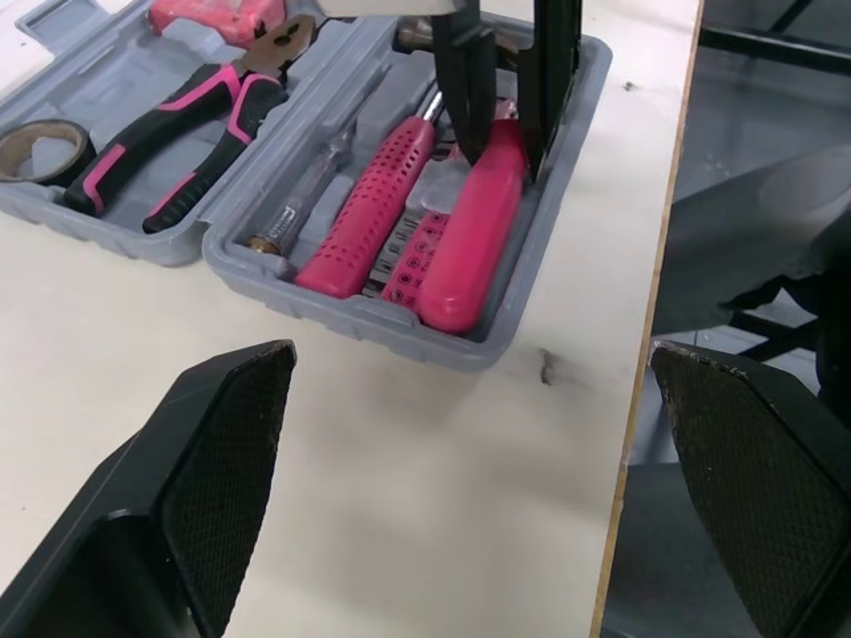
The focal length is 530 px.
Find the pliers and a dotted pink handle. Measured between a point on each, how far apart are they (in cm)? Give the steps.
Pliers: pixel (186, 126), depth ≈ 24.5 cm
Dotted pink handle: pixel (366, 201), depth ≈ 21.2 cm
Gap in the image plane ≈ 9.8 cm
Depth gap = 24.5 - 21.2 = 3.3 cm
Distance = sqrt(gap in the image plane^2 + depth gap^2) = sqrt(9.8^2 + 3.3^2) = 10.3 cm
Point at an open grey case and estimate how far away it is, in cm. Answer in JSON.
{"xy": [347, 322], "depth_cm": 18.6}
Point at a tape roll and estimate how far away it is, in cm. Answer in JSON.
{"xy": [33, 148], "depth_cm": 23.6}
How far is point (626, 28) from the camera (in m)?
0.316
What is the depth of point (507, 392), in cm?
18.9
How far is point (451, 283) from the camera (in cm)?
18.0
